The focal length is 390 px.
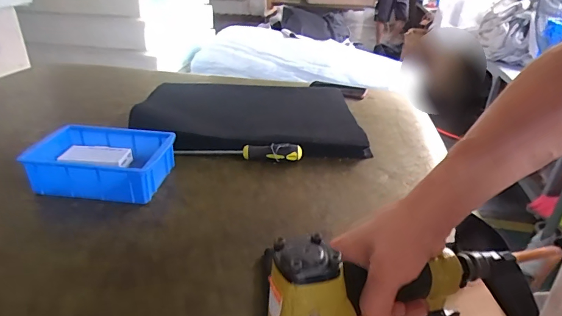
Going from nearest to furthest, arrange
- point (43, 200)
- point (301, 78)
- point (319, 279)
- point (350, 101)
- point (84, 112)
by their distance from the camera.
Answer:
point (319, 279), point (43, 200), point (84, 112), point (350, 101), point (301, 78)

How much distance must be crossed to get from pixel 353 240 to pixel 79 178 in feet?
1.386

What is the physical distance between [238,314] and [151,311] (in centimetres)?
9.3

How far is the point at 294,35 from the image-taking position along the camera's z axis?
2.653 metres

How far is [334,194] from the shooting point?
0.647 meters

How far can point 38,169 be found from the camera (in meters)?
0.555

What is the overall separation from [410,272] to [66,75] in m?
1.087

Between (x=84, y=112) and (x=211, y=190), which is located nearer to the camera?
(x=211, y=190)

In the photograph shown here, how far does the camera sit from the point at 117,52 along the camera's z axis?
77.26 inches

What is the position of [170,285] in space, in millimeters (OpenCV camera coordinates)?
(-129, 149, 451)

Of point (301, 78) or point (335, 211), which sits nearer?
point (335, 211)

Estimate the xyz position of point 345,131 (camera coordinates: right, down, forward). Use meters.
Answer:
(0.134, -0.055, 0.806)

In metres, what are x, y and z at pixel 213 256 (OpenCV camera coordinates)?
(-0.087, 0.127, 0.498)

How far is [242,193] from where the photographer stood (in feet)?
2.045

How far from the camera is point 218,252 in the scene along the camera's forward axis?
0.506m

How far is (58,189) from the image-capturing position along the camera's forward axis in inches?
22.51

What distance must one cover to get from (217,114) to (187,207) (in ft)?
0.997

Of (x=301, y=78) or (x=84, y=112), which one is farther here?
(x=301, y=78)

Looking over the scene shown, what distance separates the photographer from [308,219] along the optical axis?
0.570 m

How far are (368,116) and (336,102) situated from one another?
0.293 feet

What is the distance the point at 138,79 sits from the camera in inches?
43.43

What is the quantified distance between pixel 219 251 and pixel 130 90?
2.290 ft

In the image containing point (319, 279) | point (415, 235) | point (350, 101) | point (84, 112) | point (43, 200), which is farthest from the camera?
point (350, 101)
